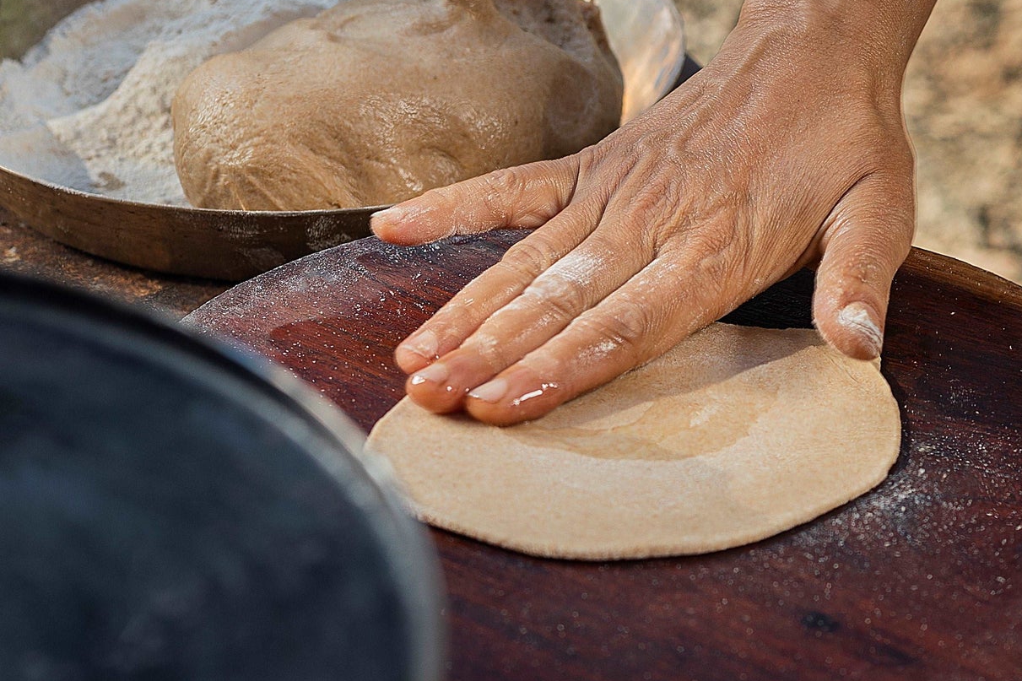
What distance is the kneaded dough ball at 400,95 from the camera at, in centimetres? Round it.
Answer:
63 cm
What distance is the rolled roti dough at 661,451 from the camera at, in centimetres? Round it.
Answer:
51 cm
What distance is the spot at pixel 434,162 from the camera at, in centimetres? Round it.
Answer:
64 cm
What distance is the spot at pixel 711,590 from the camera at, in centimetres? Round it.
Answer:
46 cm
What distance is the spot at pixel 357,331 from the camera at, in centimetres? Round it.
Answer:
55 cm
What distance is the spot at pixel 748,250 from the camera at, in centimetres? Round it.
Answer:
56 cm
